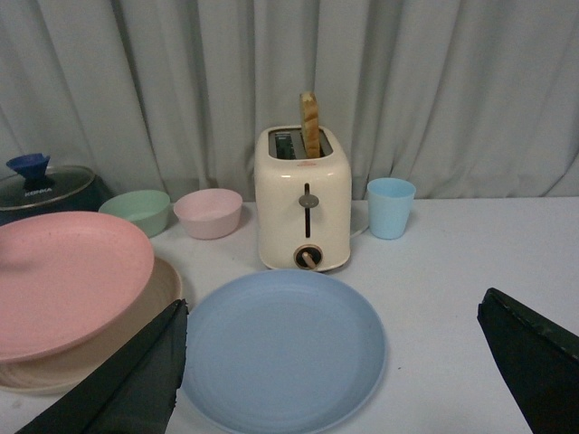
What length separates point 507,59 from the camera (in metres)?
0.56

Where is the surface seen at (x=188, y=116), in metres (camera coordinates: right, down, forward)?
(-0.171, -0.178, 0.606)

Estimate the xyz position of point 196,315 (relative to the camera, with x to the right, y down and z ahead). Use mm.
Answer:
(-112, 113, 432)

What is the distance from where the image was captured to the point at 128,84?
0.59 meters

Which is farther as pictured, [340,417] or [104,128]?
[104,128]

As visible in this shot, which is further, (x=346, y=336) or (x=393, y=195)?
(x=393, y=195)

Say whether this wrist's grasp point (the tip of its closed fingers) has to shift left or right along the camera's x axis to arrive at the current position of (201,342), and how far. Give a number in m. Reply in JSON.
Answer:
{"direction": "left", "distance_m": 0.109}

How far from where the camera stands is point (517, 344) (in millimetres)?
83

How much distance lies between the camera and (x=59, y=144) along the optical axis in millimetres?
650

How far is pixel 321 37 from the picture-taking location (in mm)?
532

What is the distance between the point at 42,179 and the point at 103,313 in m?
0.34

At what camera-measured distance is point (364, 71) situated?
0.57 m

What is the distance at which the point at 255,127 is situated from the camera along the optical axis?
60.7cm

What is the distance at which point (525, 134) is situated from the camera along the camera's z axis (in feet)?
2.06

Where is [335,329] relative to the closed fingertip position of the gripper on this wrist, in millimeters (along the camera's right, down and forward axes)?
(46, 107, 329)

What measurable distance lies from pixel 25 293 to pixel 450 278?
0.55 meters

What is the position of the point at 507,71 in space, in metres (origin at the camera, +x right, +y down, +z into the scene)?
(0.347, -0.238, 0.568)

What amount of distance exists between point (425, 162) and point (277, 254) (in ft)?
1.15

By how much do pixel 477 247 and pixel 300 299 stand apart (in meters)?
0.31

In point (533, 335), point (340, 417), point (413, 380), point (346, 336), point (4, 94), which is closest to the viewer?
point (533, 335)

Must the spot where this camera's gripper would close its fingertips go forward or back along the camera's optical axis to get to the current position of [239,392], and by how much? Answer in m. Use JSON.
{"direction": "forward", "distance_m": 0.259}

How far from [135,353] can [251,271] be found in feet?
1.52

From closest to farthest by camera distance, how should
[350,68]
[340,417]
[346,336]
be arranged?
[340,417], [346,336], [350,68]

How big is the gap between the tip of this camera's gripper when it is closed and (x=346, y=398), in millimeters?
294

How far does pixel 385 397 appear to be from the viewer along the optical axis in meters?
0.36

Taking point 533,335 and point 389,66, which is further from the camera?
point 389,66

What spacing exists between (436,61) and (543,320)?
0.57 meters
